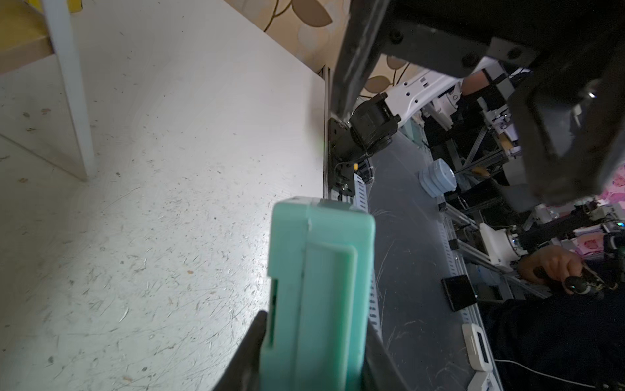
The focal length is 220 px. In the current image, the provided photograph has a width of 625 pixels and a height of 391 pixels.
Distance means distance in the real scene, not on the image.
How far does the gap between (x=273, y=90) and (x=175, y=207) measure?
1.009 ft

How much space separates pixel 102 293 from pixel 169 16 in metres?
0.408

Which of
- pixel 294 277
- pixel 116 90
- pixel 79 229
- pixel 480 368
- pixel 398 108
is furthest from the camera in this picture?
pixel 480 368

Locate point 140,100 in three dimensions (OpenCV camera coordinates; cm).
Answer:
(-22.7, -11.7, 28.9)

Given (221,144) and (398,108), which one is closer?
(221,144)

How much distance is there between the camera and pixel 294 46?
628 millimetres

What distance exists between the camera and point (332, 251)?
0.060m

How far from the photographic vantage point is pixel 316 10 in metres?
0.563

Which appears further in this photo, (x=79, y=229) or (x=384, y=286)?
(x=384, y=286)

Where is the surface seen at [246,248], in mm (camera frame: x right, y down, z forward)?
(-89, 67, 299)

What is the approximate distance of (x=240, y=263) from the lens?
0.286 metres

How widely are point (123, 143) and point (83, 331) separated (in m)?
0.182

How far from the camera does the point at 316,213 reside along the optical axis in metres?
0.061

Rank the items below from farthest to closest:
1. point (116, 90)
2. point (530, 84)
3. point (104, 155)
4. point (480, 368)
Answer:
point (480, 368) → point (116, 90) → point (104, 155) → point (530, 84)

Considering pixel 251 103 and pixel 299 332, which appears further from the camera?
pixel 251 103

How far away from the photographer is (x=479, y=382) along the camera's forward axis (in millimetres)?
467

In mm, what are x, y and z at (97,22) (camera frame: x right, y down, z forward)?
(-289, -218, 293)

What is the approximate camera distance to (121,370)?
0.190 metres

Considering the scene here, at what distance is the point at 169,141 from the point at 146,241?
0.127 m

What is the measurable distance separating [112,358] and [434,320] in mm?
544

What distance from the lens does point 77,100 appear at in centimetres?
15.2

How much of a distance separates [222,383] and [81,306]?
225 millimetres

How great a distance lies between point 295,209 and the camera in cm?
6.2
